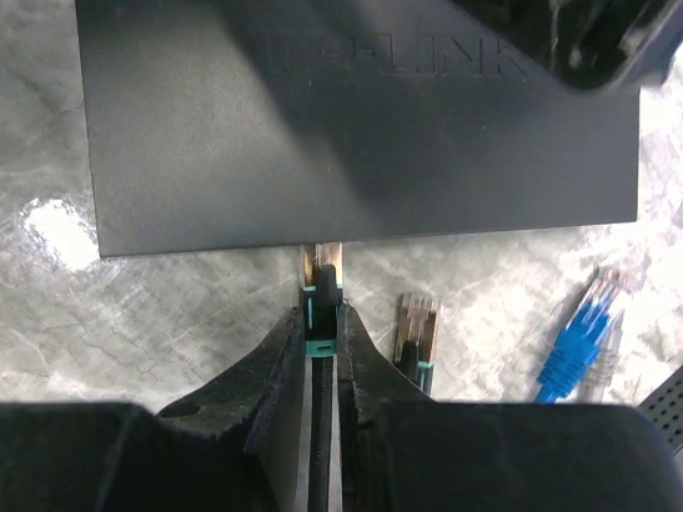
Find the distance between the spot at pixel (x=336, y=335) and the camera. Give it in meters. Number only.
0.116
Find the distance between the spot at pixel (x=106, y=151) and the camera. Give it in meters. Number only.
0.119
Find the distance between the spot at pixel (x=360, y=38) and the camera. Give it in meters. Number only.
0.126
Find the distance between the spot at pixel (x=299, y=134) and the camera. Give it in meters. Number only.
0.127
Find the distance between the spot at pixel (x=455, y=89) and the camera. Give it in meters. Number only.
0.134
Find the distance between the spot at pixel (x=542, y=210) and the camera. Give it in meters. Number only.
0.146
